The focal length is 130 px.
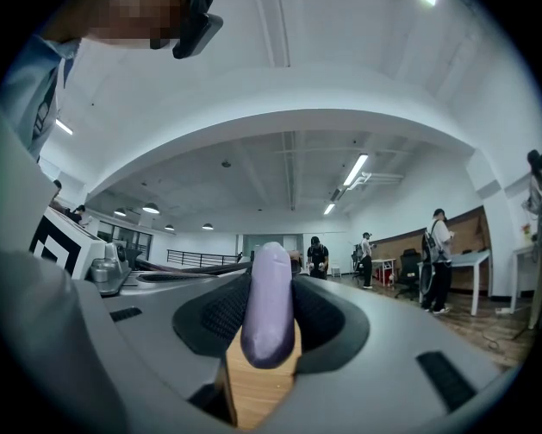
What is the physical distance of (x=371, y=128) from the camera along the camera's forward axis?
33.47 inches

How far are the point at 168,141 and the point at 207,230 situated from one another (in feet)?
19.883

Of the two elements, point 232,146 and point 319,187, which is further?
point 319,187

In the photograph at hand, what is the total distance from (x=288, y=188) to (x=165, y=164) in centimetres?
424.5

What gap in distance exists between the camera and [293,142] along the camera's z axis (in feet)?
8.531

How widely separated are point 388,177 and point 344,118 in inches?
111.23

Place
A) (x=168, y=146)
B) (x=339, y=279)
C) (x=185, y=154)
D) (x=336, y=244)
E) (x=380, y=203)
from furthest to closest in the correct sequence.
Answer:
(x=336, y=244), (x=339, y=279), (x=380, y=203), (x=185, y=154), (x=168, y=146)

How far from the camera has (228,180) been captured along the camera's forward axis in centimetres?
431.2

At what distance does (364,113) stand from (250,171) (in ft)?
11.195

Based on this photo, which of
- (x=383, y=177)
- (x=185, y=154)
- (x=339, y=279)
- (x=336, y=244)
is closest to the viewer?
(x=383, y=177)

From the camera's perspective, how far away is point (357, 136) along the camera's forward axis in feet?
7.263

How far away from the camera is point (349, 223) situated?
233.49 inches

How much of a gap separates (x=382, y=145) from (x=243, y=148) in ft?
10.667

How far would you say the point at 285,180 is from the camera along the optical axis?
432.9cm

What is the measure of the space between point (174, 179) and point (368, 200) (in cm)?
728.5

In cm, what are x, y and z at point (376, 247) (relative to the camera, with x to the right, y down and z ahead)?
(377.7, 110.2, 389.4)

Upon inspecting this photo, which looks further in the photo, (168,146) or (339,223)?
(339,223)

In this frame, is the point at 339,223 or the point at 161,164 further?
the point at 339,223

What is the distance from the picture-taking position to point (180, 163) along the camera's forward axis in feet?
10.891

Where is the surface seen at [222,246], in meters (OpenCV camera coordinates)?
(-2.398, 1.465, 6.196)

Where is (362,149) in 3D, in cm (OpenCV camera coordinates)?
(184.6, -135.1, 213.6)

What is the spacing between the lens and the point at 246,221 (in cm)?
637.4

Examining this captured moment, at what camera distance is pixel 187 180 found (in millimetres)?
4248
